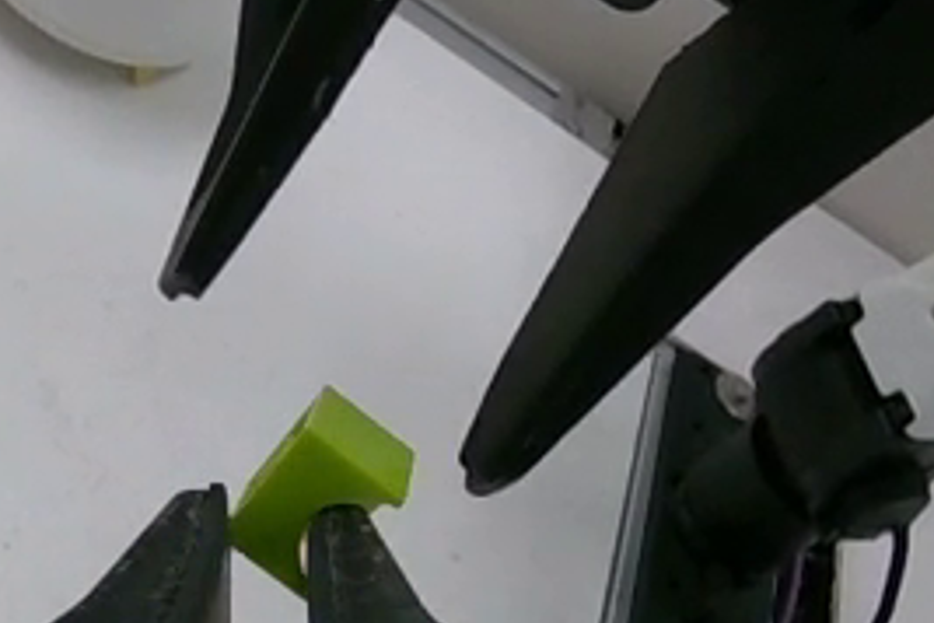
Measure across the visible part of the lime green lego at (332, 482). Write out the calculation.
Physical span ≈ 2.0 cm
Edge pixels: (262, 570), (378, 426)
Apparent span = √((378 - 262)² + (570 - 426)²) = 185 px
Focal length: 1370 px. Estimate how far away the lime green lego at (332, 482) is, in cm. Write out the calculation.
Distance = focal length × physical span / apparent span = 1370 × 2.0 / 185 = 14.8 cm
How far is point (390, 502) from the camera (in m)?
0.141
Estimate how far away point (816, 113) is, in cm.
14.5
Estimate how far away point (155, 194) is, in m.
0.606
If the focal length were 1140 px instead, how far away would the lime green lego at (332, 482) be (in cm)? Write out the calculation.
Distance = focal length × physical span / apparent span = 1140 × 2.0 / 185 = 12.3 cm
